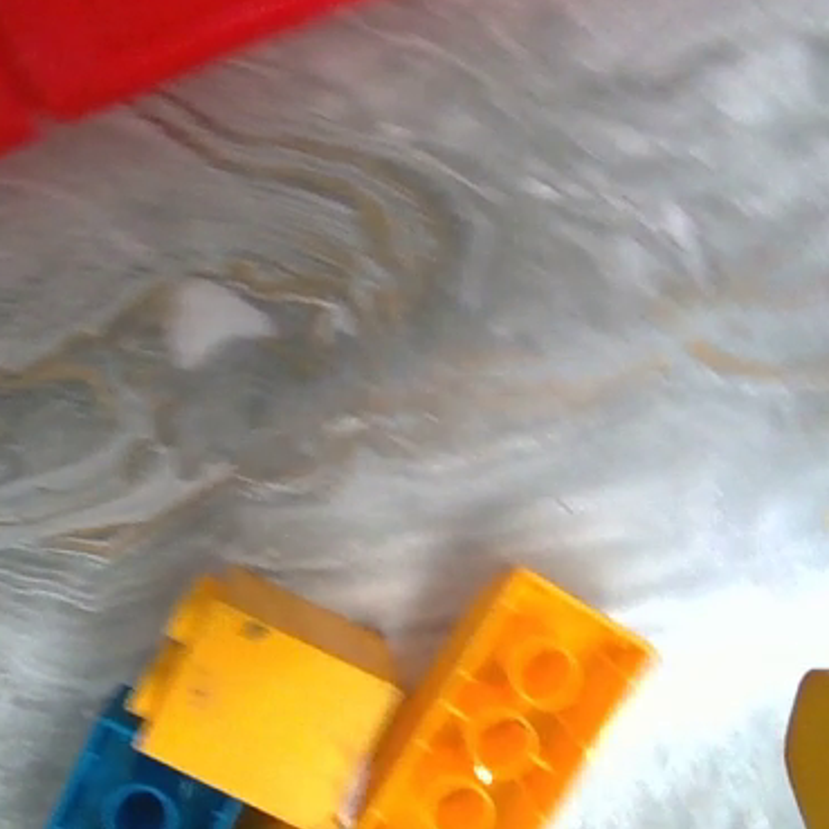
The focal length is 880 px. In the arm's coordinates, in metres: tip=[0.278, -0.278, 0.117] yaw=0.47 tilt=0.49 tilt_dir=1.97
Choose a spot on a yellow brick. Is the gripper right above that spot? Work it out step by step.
Yellow brick: pixel (268, 697)
Spot straight below the gripper: (335, 573)
Offset right in the image ≈ -0.013 m
Offset up in the image ≈ -0.017 m
Image right, in the arm's axes = (cos(yaw), sin(yaw)) = (cos(0.47), sin(0.47)) = (0.892, 0.453)
Image up, in the arm's axes = (-sin(yaw), cos(yaw)) = (-0.453, 0.892)
Move = offset right · image right + offset up · image up = -0.013 · (0.892, 0.453) + (-0.017) · (-0.453, 0.892) = (-0.004, -0.021) m
Target = tip + move = (0.278, -0.278) + (-0.004, -0.021) = (0.274, -0.299) m
Length of the move = √((-0.004)² + (-0.021)²) = 0.021 m
Lined up (within 0.02 m)? 0.021 ≥ 0.02, so no
